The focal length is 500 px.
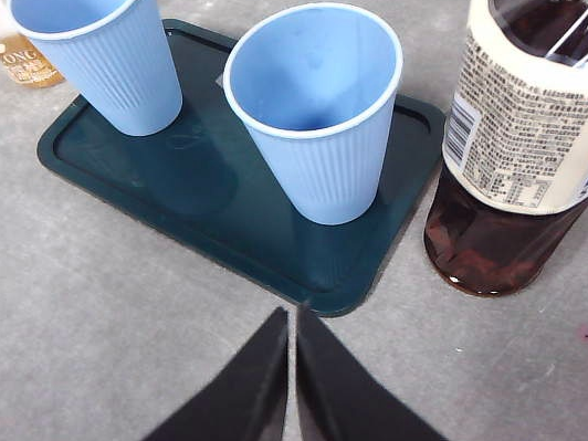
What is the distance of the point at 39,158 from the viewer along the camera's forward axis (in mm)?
361

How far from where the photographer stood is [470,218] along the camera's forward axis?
218mm

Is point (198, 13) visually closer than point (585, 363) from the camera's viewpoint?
No

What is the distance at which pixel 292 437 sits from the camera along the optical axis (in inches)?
10.25

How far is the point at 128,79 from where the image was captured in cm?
30.6

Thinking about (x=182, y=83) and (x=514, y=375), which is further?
(x=182, y=83)

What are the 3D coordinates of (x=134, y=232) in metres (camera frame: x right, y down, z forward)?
(-0.106, 0.008, 0.331)

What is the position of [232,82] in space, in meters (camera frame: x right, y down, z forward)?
(-0.029, -0.066, 0.235)

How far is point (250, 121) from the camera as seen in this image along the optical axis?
0.219 meters

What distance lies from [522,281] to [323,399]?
21.4 cm

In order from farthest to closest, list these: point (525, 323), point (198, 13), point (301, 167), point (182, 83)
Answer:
1. point (198, 13)
2. point (182, 83)
3. point (525, 323)
4. point (301, 167)

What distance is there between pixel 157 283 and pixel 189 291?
22mm

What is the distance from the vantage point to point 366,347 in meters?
0.276

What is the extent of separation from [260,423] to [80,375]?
9.70 inches

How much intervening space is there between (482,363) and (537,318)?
0.039 m

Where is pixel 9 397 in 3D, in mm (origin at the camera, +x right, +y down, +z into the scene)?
(-165, 102, 292)

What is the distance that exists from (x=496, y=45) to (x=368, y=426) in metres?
0.117

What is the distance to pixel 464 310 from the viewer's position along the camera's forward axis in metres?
0.278

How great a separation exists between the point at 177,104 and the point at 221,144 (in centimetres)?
4.8

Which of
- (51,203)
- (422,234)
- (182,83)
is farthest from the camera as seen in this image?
(182,83)

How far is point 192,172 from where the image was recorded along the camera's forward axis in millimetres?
342

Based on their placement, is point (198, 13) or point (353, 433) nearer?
point (353, 433)

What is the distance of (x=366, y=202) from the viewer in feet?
0.967
